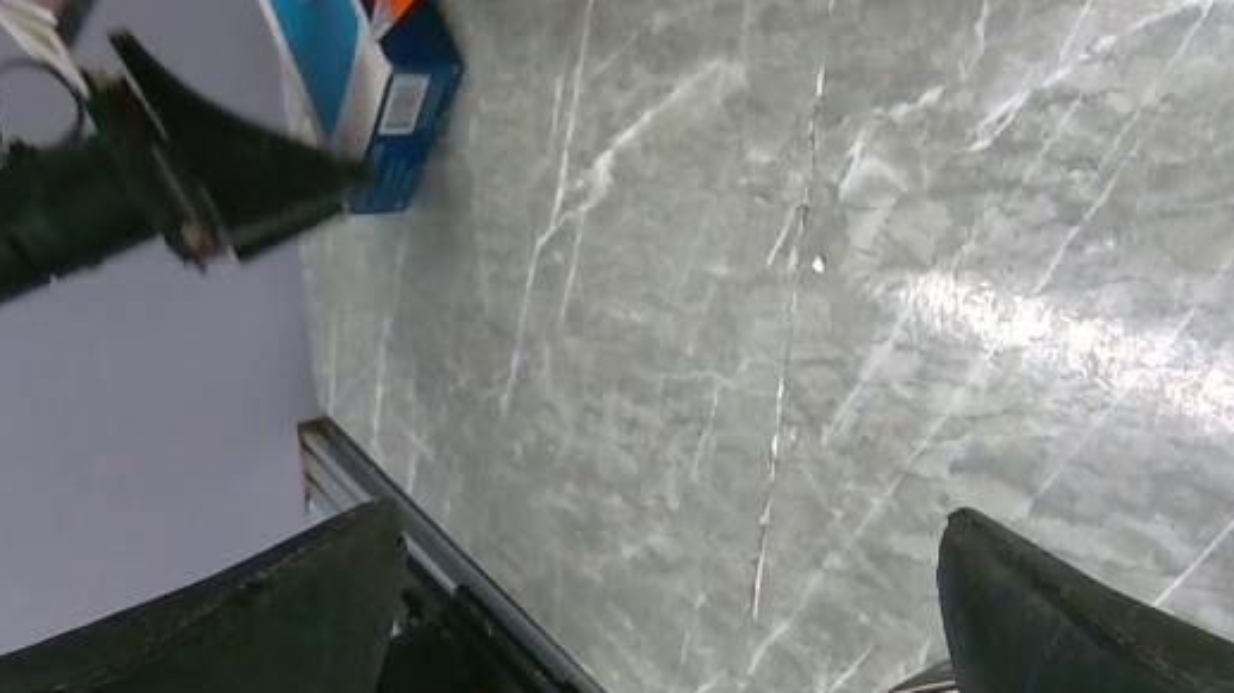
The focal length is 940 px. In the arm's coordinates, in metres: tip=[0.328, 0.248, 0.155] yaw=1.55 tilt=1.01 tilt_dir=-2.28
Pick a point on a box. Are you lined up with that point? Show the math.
Box: at (375, 94)
Going straight down, the gripper lands at: (1119, 378)
Gap right in the picture: about -0.363 m
Gap up in the picture: about 0.073 m
Picture right, in the arm's axes = (cos(yaw), sin(yaw)) = (cos(1.55), sin(1.55)) = (0.021, 1.000)
Picture up, in the arm's axes = (-sin(yaw), cos(yaw)) = (-1.000, 0.021)
Move = gap right * picture right + gap up * picture up = -0.363 * (0.021, 1.000) + 0.073 * (-1.000, 0.021) = (-0.081, -0.361) m
Goal = tip + move = (0.328, 0.248) + (-0.081, -0.361) = (0.247, -0.113) m
Length of the move = sqrt((-0.081)^2 + (-0.361)^2) = 0.370 m
Lined up (within 0.02 m)? 0.370 >= 0.02, so no
